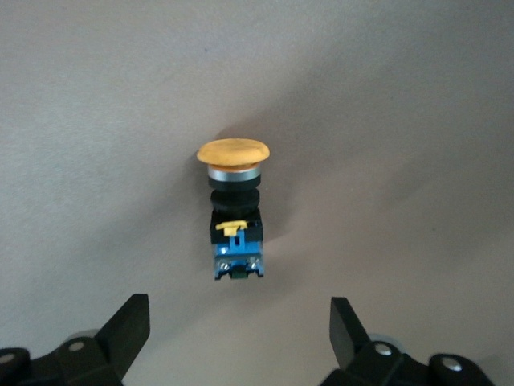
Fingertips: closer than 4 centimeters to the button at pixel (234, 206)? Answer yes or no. no
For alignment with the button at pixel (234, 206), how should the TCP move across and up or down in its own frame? 0.3 centimeters left, 5.7 centimeters up
